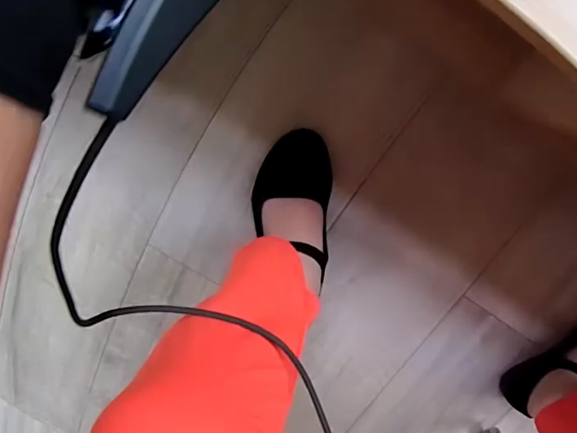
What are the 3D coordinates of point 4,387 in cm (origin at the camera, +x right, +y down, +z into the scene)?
(-53.4, 26.2, 76.4)

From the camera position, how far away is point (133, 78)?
0.510ft

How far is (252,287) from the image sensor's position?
1.397ft

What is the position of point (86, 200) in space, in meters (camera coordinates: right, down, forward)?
(-0.278, -0.035, 0.645)

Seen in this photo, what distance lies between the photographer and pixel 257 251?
1.532 feet

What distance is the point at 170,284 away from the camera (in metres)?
0.680

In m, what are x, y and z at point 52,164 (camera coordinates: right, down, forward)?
(-0.327, -0.086, 0.631)

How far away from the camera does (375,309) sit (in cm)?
65.6

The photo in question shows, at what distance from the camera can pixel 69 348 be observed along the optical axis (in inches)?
28.67

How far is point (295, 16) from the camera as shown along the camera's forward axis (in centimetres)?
54.7

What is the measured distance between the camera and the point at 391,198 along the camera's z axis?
61.9 centimetres

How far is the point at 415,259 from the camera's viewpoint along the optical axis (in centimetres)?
63.9
